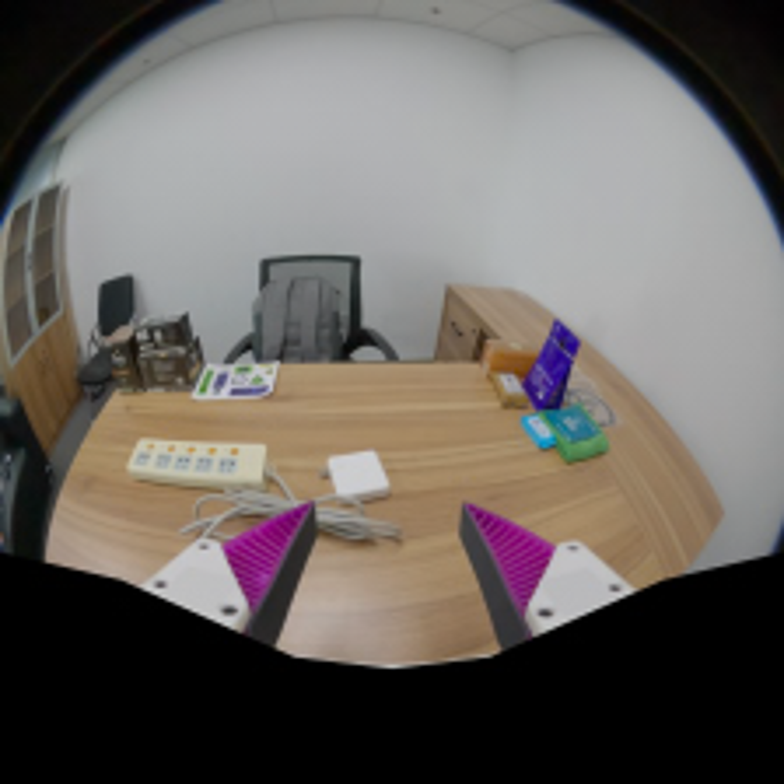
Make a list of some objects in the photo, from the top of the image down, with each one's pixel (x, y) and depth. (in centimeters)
black office chair: [341, 271]; 114.5 cm
gray backpack: [295, 320]; 101.9 cm
small brown box: [166, 330]; 49.3 cm
wooden cabinet: [463, 334]; 125.4 cm
orange box: [498, 355]; 71.6 cm
small brown box: [166, 369]; 53.1 cm
blue packet: [544, 383]; 63.3 cm
small brown box: [509, 390]; 64.8 cm
blue packet: [533, 425]; 57.4 cm
green packet: [579, 439]; 53.8 cm
white power strip: [155, 460]; 37.5 cm
white square box: [358, 474]; 43.9 cm
gray cable: [246, 502]; 34.8 cm
white power strip: [201, 579]; 6.6 cm
white power strip: [575, 582]; 6.7 cm

